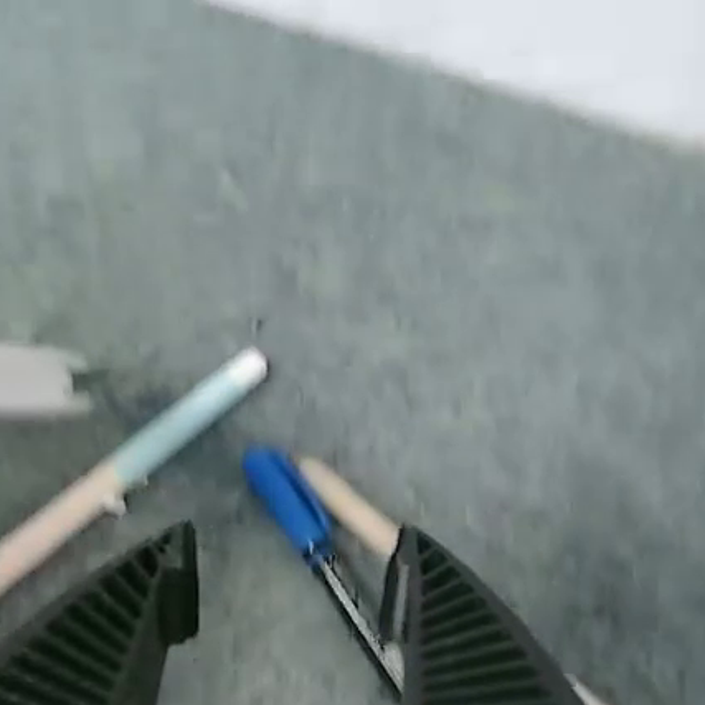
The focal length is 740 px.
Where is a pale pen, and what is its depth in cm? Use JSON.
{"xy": [123, 464], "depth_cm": 26.8}
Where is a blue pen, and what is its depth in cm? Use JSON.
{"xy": [286, 494], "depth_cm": 25.2}
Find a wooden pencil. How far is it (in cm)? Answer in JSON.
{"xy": [347, 504], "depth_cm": 26.1}
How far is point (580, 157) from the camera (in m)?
0.338
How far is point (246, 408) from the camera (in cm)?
28.5
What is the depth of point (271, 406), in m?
0.285
